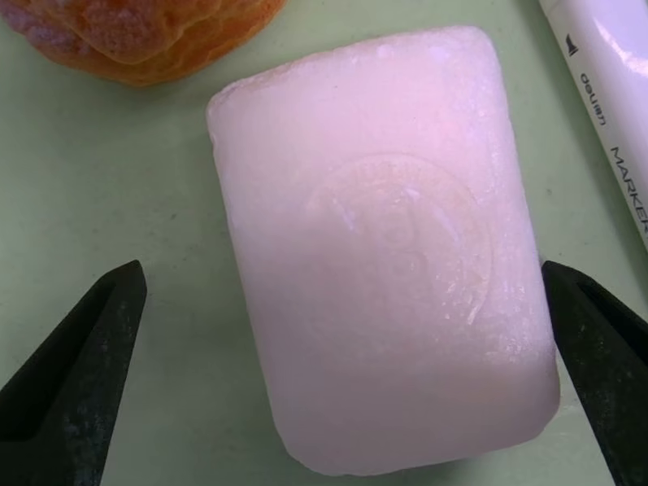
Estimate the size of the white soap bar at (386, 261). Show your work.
Real span ≈ 8.4 cm
Opposite edges: (344, 47), (427, 464)
Apparent span = √((427 − 344)² + (464 − 47)²) = 425 px
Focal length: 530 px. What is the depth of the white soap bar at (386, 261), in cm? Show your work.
Distance from the camera = focal length × real span / apparent span = 530 × 8.4 / 425 = 10.5 cm
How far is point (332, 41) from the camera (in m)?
0.125
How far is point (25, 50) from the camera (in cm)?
13.0
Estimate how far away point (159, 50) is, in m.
0.098
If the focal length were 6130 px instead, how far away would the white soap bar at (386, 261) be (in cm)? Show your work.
Distance from the camera = focal length × real span / apparent span = 6130 × 8.4 / 425 = 121.2 cm
